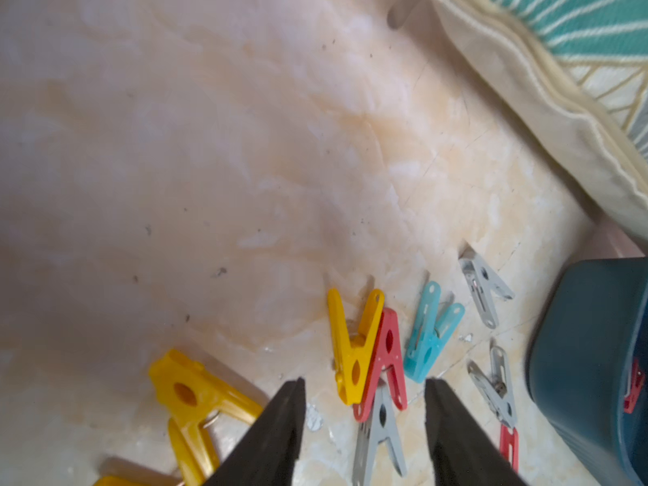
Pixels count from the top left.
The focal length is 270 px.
Camera view: the teal clothespin at (433, 333) left or right of the gripper?
right
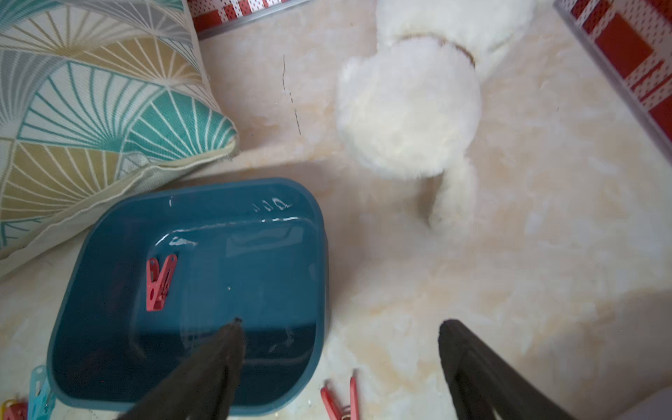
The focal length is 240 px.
Camera view: the white plush toy at (409, 92) left or right of the gripper?
right
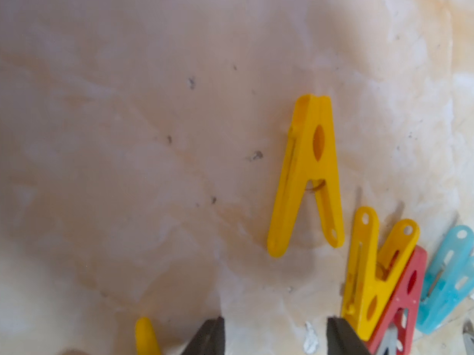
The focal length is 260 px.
Camera view: the yellow clothespin at (309, 163) left or right of the gripper?
right
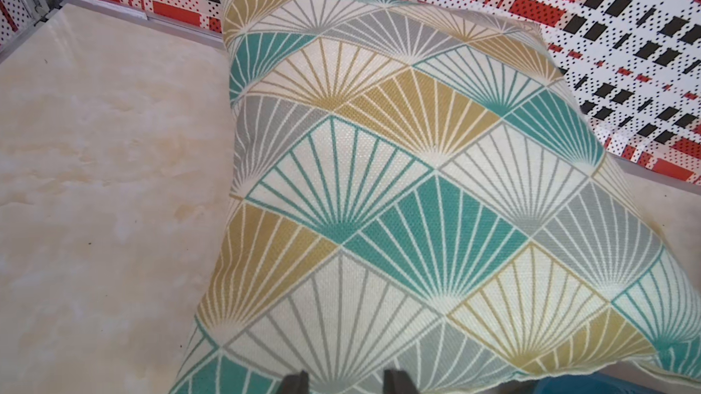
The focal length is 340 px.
Camera view: the patterned pillow at (440, 242) left or right of the gripper?
right
